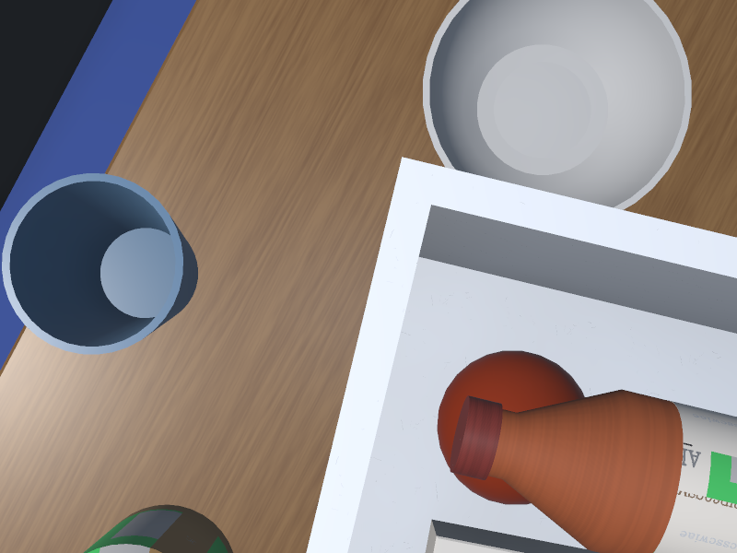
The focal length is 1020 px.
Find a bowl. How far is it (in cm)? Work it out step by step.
Position in the image: (559, 95)
Opposite edges: (423, 105), (691, 105)
Apparent size = 691 - 423 = 268 px
Real size ~ 11.7 cm
Depth = focal length * real size / apparent size = 1020 * 11.7 / 268 = 44.5 cm
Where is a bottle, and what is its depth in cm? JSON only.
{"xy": [613, 468], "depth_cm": 36.4}
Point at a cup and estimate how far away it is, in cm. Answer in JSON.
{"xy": [96, 264], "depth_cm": 47.6}
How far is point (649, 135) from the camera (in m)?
0.465
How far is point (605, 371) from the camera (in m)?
0.481
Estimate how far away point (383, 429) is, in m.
0.480
